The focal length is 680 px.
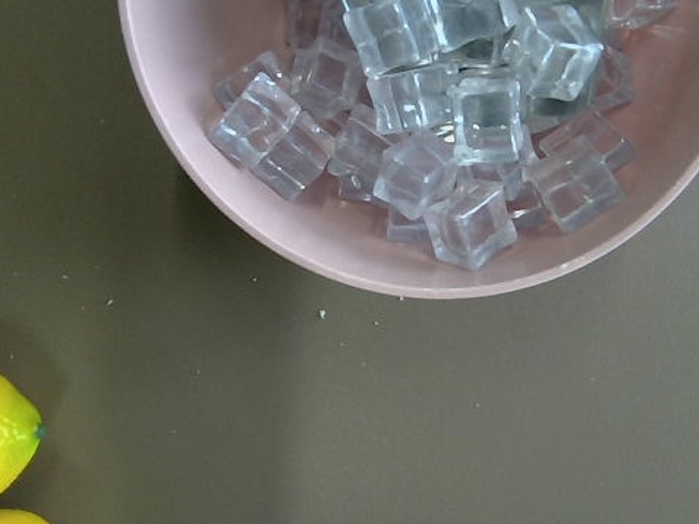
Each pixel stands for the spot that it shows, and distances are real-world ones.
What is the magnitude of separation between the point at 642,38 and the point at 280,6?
14.8 cm

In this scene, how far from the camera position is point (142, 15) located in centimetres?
21.6

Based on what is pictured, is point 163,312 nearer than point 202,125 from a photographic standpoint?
No

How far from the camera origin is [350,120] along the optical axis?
250 millimetres

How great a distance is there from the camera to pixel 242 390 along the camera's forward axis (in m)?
0.328

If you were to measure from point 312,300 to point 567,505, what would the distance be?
0.157 m

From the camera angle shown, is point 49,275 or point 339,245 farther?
point 49,275

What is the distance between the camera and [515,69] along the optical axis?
0.215m

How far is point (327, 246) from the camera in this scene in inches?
9.35

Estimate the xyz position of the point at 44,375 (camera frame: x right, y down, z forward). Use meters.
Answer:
(-0.144, 0.054, 0.331)

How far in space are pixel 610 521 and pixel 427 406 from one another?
105 mm

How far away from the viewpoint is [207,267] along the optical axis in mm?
320

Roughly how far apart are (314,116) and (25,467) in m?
0.227

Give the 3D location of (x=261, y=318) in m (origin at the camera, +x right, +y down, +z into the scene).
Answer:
(-0.041, 0.026, 0.322)

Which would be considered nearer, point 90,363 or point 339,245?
point 339,245

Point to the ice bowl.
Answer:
[449, 84]

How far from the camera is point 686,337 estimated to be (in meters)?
0.314

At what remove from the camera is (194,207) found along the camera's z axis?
0.317 meters
